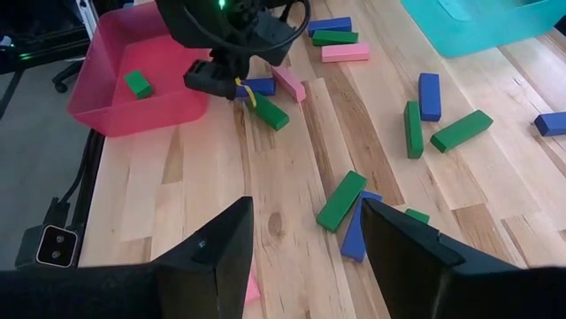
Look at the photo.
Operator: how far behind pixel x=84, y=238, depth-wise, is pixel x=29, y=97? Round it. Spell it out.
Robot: one hundred forty-eight centimetres
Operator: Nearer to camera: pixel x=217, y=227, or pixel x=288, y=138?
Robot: pixel x=217, y=227
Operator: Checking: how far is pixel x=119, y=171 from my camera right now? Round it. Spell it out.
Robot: forty-one centimetres
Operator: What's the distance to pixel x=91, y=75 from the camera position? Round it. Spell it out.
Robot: forty-five centimetres
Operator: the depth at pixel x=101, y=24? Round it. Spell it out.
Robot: fifty centimetres
